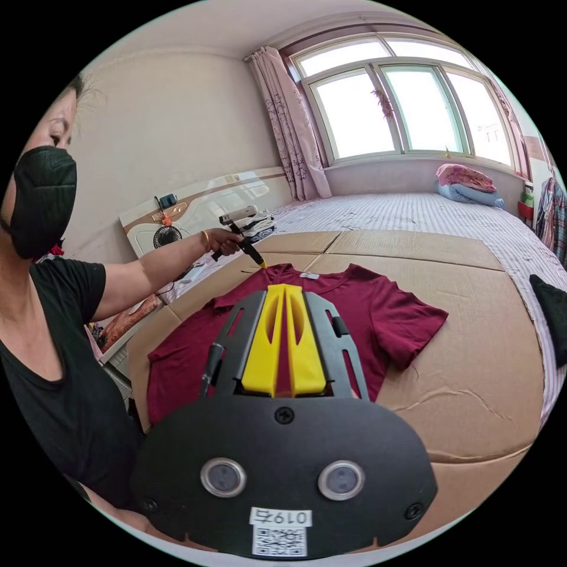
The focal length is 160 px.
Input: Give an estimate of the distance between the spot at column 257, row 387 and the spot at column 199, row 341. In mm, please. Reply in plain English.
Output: Between the spot at column 257, row 387 and the spot at column 199, row 341, the distance is 437 millimetres.
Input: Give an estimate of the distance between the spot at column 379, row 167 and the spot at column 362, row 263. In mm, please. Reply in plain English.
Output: Between the spot at column 379, row 167 and the spot at column 362, row 263, the distance is 2121 millimetres.
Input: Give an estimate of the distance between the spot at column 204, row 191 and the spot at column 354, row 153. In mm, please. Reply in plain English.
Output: Between the spot at column 204, row 191 and the spot at column 354, row 153, the distance is 2221 millimetres.
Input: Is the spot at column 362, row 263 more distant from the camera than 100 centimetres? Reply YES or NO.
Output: NO
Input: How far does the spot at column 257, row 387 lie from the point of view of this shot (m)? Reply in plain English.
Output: Relative to the camera, the spot at column 257, row 387 sits at a depth of 0.058 metres.
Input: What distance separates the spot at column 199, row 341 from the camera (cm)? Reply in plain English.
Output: The distance between the lens and the spot at column 199, row 341 is 41.7 centimetres.
